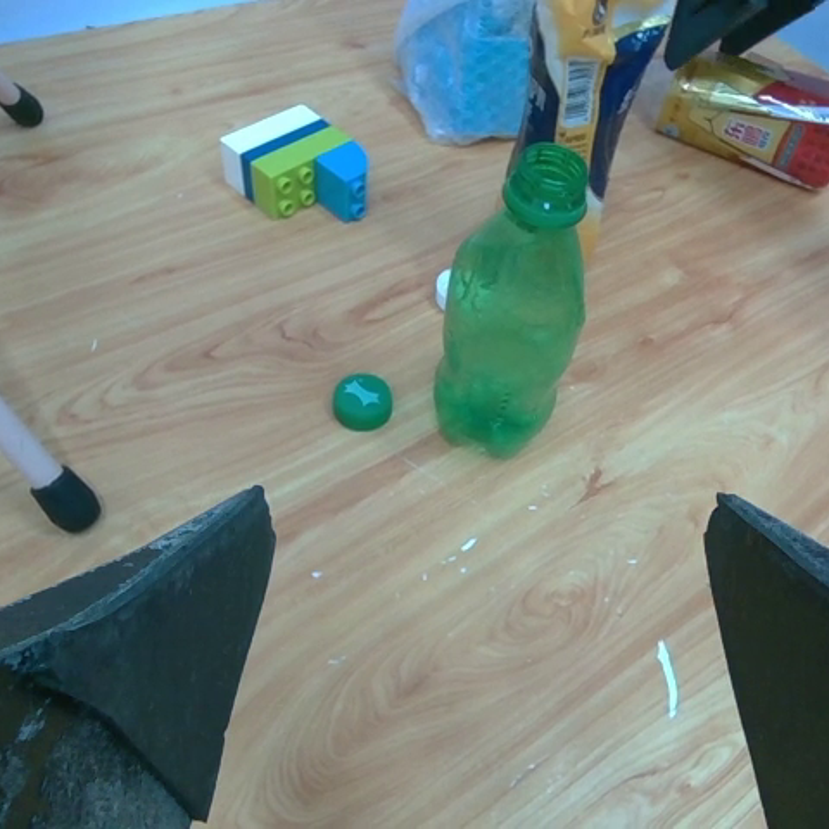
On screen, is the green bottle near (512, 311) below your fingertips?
no
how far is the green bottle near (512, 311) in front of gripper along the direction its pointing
13.9 centimetres
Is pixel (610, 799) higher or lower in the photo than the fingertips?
lower
